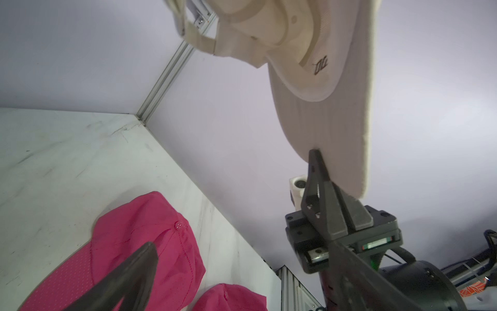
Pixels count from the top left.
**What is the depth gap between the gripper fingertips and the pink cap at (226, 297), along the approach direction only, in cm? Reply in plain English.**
Roughly 13.1 centimeters ahead of the tips.

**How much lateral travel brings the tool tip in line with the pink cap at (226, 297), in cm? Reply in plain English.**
It's 3.6 centimeters to the left.

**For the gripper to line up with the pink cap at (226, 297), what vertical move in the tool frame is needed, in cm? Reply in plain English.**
It's 32.0 centimeters down.

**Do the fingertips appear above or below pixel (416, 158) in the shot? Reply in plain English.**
In the shot, the fingertips are below pixel (416, 158).

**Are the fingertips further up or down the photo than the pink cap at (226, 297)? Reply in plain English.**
The fingertips are further up in the photo.

